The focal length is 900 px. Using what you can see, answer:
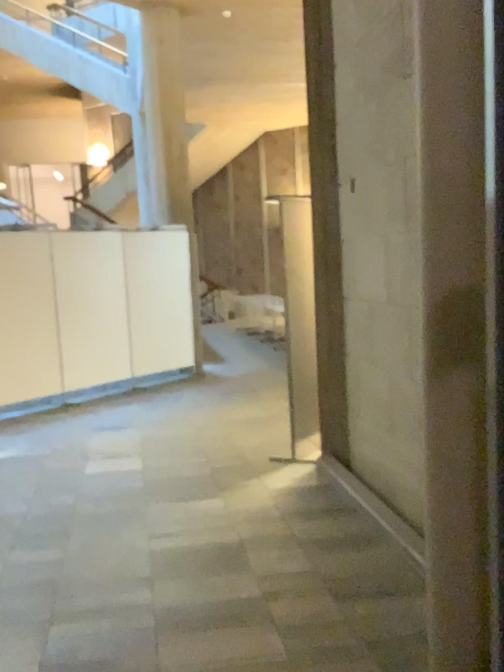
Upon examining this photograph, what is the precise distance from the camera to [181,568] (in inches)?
176

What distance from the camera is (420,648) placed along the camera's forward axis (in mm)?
3419

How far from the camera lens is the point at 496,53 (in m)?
1.98

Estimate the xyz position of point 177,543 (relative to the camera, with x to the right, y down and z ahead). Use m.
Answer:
(-0.40, 1.13, 4.85)

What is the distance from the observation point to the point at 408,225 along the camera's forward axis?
4837 mm

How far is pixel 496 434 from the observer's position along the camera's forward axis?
2.22 m

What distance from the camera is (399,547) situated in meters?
4.62

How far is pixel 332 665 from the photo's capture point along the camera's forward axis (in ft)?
10.9

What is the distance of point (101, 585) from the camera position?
4275 mm

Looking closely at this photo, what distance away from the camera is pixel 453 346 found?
116 inches
